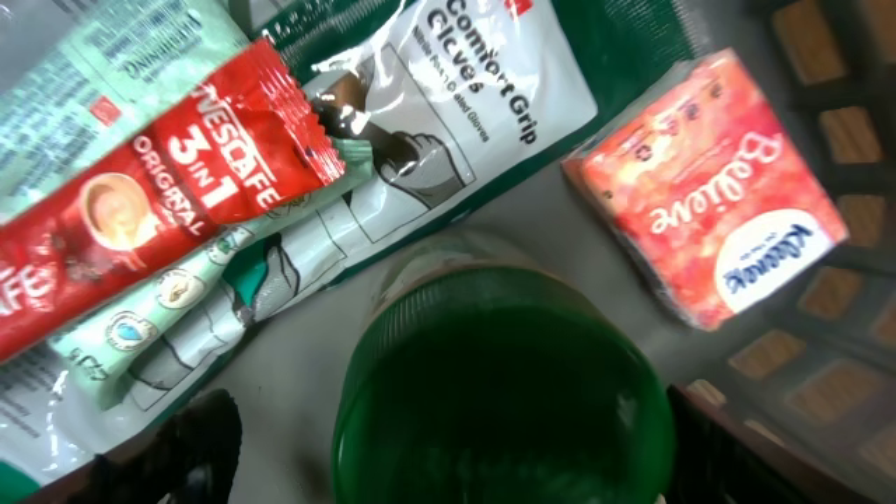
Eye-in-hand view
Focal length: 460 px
Operator: Fingertips to the green packet at pixel (101,342): how far? Give it in cm.
Robot: It measures 9.6 cm.
Operator: Fingertips to the orange-red plastic snack packet at pixel (234,153): how far? Give it in cm.
Robot: It measures 7.4 cm.
